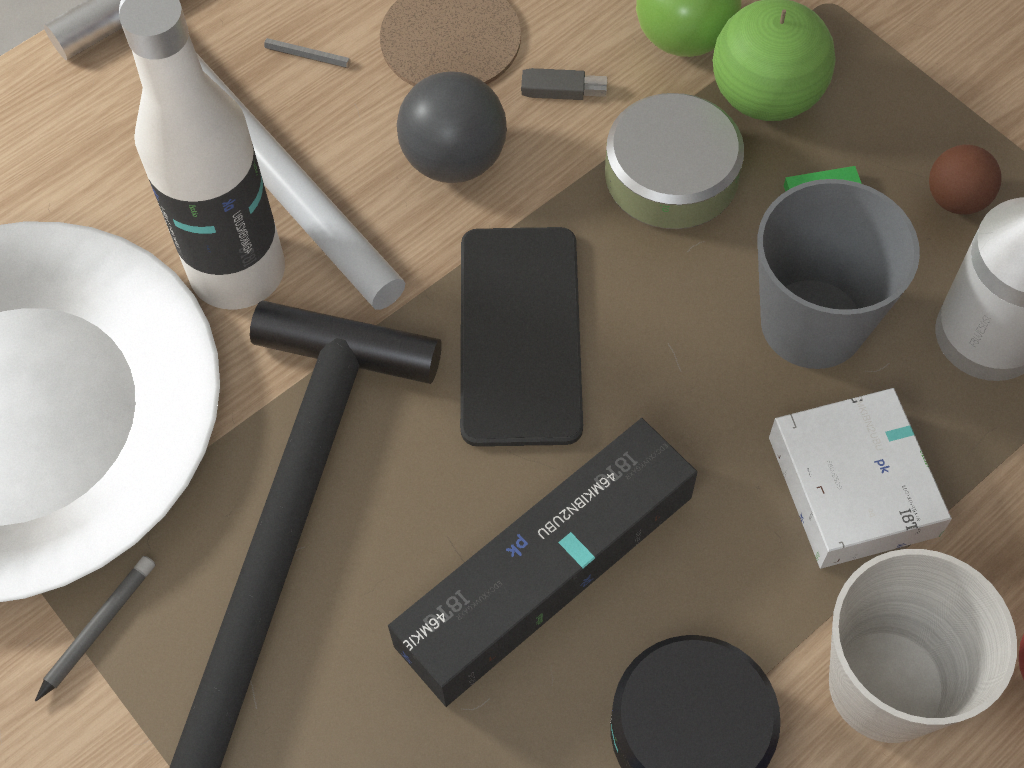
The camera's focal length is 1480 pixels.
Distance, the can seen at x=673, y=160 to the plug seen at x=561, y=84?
Approximately 107 mm
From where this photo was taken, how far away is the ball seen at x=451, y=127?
Approximately 891 mm
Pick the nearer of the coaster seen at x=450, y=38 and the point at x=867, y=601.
The point at x=867, y=601
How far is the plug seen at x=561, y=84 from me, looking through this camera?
Approximately 967 mm
